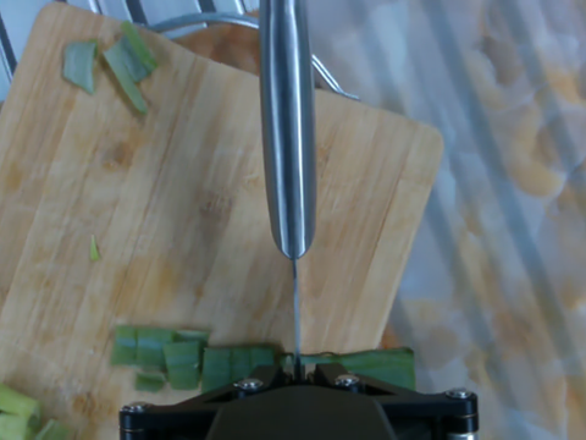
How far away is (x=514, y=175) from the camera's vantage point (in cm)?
30.8

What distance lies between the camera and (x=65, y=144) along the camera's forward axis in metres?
0.307

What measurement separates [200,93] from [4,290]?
154mm

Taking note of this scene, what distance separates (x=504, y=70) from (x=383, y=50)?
0.069 m

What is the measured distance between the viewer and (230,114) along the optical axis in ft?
0.995

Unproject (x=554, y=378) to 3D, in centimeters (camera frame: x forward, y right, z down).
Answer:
(30.2, 14.5, 8.7)

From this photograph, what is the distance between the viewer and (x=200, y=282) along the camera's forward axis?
30.0 centimetres

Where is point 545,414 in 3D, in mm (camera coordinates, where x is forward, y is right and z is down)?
(302, 139, 108)

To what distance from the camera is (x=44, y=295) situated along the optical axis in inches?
12.09

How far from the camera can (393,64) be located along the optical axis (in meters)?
0.315

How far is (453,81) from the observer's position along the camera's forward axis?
31.3cm

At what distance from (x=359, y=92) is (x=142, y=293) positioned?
165 millimetres

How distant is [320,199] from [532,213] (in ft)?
0.393

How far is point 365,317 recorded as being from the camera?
293mm

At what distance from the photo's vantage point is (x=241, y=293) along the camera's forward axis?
11.74 inches

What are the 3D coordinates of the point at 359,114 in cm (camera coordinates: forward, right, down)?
(30.0, 3.6, -5.7)

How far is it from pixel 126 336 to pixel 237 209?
0.297 feet

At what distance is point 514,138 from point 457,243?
6.7 cm
